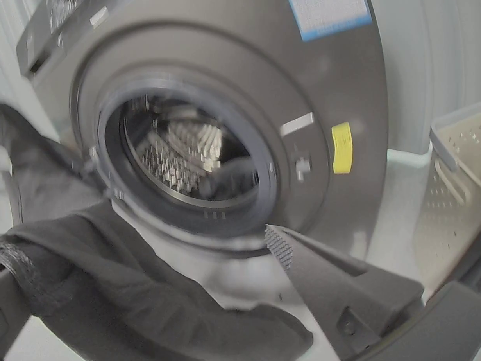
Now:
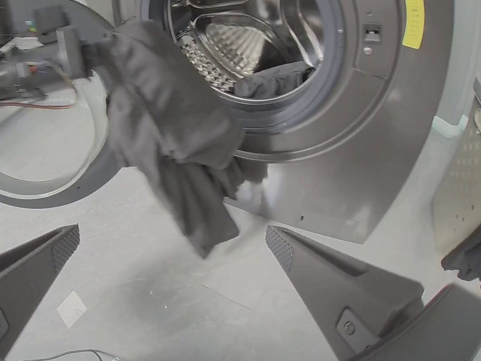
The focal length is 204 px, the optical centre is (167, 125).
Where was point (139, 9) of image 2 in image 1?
[97, 140]
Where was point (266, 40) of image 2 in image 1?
[223, 135]
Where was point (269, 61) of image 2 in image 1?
[230, 150]
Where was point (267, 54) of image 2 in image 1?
[227, 144]
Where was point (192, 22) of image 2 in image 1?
[154, 124]
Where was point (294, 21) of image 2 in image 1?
hidden
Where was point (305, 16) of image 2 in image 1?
hidden
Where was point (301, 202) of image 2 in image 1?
[275, 287]
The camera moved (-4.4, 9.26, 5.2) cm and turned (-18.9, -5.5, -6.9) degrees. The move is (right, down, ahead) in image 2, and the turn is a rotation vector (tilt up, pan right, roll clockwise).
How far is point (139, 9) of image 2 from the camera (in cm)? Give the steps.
In image 1: (97, 140)
Lens distortion: too large to triangulate
Depth ≈ 33.1 cm
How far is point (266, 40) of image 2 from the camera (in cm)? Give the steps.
In image 1: (223, 135)
Lens distortion: too large to triangulate
Depth ≈ 50.0 cm
